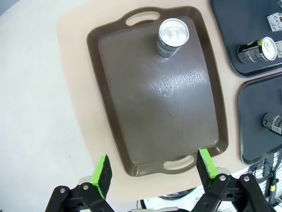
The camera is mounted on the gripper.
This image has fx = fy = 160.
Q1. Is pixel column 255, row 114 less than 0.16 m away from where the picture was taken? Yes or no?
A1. no

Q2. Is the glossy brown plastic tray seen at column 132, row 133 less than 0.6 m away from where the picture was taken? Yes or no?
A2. yes

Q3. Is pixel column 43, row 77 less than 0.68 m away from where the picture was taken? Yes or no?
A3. yes

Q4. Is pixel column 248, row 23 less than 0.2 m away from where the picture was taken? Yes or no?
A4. no

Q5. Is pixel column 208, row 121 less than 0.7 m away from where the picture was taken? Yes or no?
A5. yes

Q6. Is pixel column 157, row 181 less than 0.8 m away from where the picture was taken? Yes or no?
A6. yes

